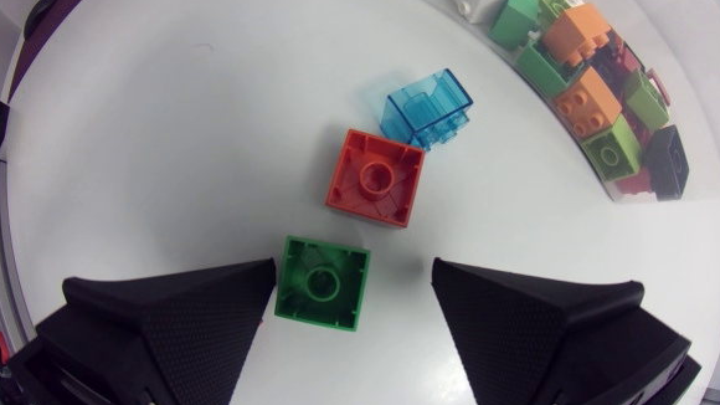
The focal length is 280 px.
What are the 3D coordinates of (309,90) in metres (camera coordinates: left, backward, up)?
(0.026, -0.135, 0.057)

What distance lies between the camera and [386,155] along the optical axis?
0.376ft

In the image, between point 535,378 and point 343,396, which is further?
point 343,396

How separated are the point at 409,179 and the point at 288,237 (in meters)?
0.05

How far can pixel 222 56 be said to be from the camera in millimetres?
138

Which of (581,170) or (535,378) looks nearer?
(535,378)

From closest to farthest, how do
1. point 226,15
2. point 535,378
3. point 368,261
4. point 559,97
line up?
point 535,378 → point 368,261 → point 559,97 → point 226,15

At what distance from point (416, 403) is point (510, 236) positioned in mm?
96

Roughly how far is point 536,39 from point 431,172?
0.308 feet

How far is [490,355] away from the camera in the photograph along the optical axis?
0.06 m

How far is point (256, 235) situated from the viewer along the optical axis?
0.405 feet

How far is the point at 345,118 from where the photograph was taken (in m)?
0.13

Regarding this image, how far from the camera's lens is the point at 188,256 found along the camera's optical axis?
0.396ft

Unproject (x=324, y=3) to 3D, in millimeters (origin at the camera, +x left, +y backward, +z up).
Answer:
(22, -145, 125)

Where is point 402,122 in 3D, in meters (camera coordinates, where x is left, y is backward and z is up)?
(-0.017, -0.105, 0.031)

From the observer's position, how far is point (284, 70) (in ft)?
0.45

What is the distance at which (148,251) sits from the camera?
12.0 cm

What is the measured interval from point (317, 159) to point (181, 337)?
0.10 m

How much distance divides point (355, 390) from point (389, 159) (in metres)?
0.11

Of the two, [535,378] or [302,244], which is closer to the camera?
[535,378]

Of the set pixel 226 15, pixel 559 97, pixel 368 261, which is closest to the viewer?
pixel 368 261

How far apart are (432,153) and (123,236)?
0.583 feet

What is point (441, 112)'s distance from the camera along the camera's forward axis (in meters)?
0.10
